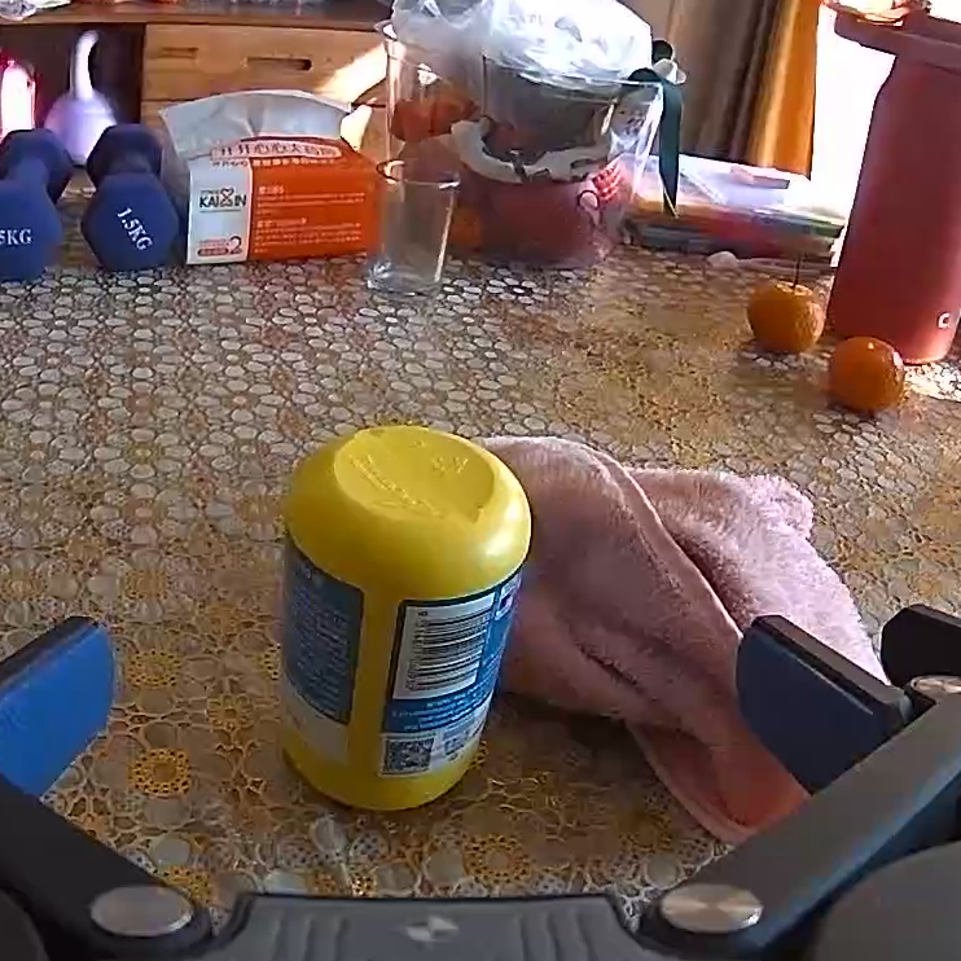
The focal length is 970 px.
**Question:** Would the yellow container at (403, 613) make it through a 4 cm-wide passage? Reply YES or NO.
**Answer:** NO.

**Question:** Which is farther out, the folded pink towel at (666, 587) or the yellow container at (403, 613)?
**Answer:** The folded pink towel is further.

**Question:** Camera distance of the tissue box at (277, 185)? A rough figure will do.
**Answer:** About 61 cm.

